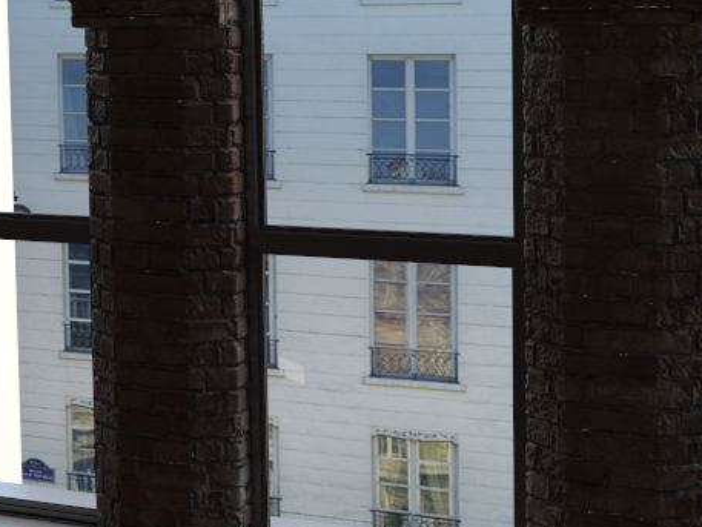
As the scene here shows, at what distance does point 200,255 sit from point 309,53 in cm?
73

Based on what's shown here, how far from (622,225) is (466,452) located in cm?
93

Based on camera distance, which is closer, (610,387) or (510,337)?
(610,387)

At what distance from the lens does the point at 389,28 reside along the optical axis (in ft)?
13.6

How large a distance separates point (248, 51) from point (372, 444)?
1304 millimetres

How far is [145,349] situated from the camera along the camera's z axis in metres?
4.44

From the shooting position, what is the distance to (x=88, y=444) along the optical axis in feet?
15.7

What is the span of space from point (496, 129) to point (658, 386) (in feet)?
2.88

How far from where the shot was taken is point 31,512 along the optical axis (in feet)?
16.1

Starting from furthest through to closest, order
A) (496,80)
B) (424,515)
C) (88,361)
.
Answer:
(88,361)
(424,515)
(496,80)

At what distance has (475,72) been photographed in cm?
408

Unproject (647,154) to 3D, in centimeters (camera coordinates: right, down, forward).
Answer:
(82, -30, 375)

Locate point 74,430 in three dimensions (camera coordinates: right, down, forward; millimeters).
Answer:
(-948, 565, 4801)

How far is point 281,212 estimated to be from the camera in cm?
439

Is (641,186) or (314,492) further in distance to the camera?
(314,492)

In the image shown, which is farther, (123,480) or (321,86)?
(123,480)

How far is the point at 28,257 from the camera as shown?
4746mm

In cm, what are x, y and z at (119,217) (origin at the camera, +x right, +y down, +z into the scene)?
(-74, -15, 440)

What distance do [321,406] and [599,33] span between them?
1.52 m

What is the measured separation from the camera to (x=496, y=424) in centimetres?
424

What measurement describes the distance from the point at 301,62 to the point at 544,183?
35.4 inches

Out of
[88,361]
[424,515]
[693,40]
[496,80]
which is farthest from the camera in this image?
[88,361]

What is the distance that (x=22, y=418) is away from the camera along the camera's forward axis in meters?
4.87
